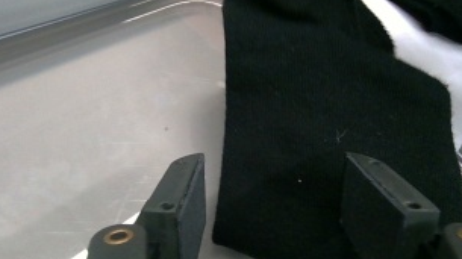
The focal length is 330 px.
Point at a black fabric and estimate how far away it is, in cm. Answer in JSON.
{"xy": [324, 97], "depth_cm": 12.4}
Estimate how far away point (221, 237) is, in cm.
11.6
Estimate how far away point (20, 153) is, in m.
0.118
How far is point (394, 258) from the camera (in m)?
0.071
